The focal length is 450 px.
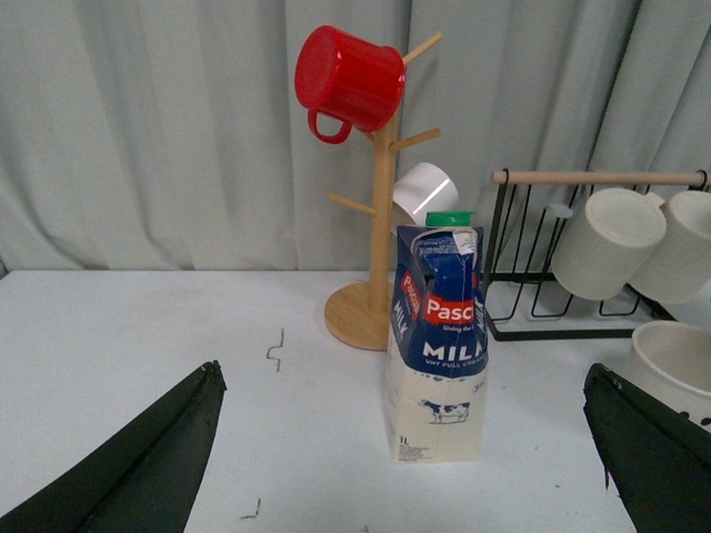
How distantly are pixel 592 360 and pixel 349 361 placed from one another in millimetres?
264

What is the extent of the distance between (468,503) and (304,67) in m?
0.369

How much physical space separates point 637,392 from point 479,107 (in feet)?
1.495

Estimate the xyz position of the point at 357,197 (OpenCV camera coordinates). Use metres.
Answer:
(0.002, -0.093, 0.544)

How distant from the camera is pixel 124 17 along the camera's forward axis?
430mm

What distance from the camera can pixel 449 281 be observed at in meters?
0.263

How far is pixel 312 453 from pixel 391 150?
0.283 meters

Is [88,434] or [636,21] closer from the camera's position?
[88,434]

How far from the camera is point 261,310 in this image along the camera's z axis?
0.552 meters

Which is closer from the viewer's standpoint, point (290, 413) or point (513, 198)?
point (290, 413)

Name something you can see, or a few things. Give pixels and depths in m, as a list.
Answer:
- milk (439, 339): 0.279 m

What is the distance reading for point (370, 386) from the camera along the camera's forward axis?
0.442 metres

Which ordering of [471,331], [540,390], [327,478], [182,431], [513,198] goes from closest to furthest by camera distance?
[182,431], [471,331], [327,478], [540,390], [513,198]

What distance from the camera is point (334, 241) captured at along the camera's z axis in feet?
1.928

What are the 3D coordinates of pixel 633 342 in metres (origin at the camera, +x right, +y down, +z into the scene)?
(0.236, 0.059, 0.373)

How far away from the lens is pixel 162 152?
50.6 centimetres

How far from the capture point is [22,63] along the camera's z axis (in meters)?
0.451

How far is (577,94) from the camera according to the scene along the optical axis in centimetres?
48.6
